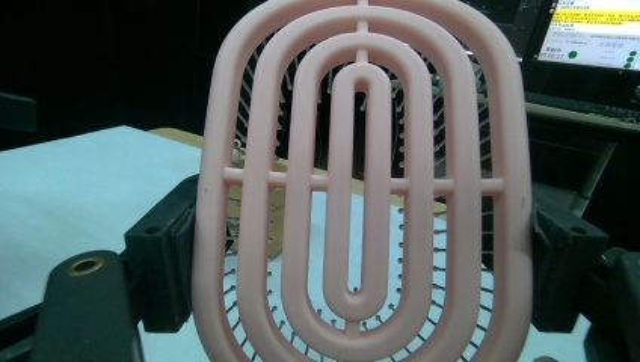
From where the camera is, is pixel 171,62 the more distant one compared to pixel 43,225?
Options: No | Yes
Yes
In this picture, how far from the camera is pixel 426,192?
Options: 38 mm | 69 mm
69 mm
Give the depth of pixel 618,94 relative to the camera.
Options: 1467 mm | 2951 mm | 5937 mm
1467 mm
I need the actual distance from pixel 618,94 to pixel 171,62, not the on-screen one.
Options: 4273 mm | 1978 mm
1978 mm
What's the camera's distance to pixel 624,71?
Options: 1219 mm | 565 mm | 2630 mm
1219 mm
